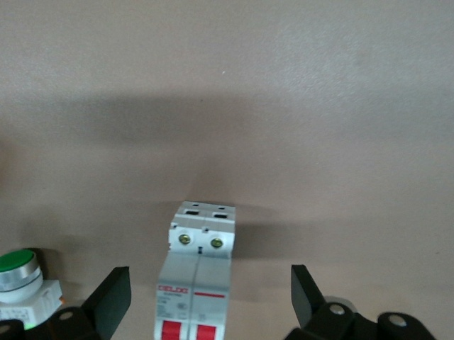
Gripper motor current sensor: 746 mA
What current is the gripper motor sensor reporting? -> 746 mA
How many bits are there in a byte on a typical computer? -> Eight bits
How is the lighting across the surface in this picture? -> It is soft and a bit dim, with blurry shadows spread over the surface.
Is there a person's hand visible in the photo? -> No, there isn't.
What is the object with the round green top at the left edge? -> It looks like a green push button with a metallic ring and a white base.
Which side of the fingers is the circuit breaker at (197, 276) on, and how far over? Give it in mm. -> Left: 6 mm
